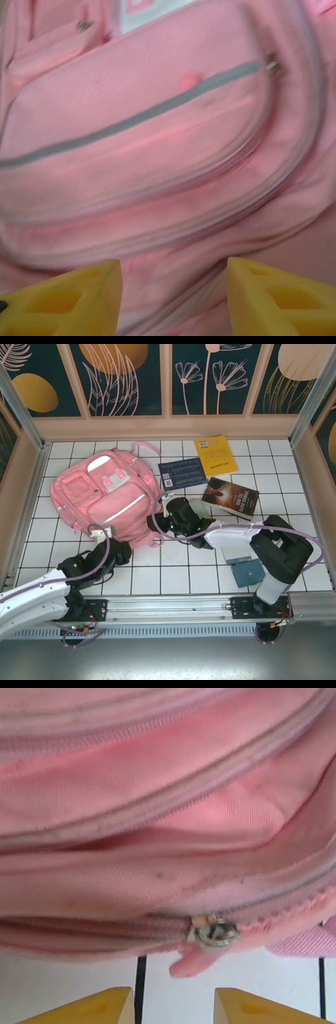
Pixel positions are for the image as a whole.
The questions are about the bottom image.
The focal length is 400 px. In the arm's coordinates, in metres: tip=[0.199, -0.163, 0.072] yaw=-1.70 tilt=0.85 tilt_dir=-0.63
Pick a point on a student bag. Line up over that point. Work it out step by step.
Student bag: pixel (110, 768)
Going straight down, the gripper lands at: (89, 991)
Gap right in the picture ≈ -0.012 m, after correcting for the viewing angle (in raw pixels, the point is right of the landing spot)
Gap up in the picture ≈ 0.068 m
Picture right, in the arm's axes = (cos(yaw), sin(yaw)) = (cos(-1.70), sin(-1.70)) = (-0.129, -0.992)
Picture up, in the arm's axes = (-sin(yaw), cos(yaw)) = (0.992, -0.129)
Move = gap right × picture right + gap up × picture up = -0.012 × (-0.129, -0.992) + 0.068 × (0.992, -0.129) = (0.069, 0.003) m
New position = tip + move = (0.199, -0.163) + (0.069, 0.003) = (0.268, -0.160) m
Distance to move = √(0.069² + 0.003²) = 0.069 m
Lined up before the move (within 0.02 m)? 0.069 ≥ 0.02, so no
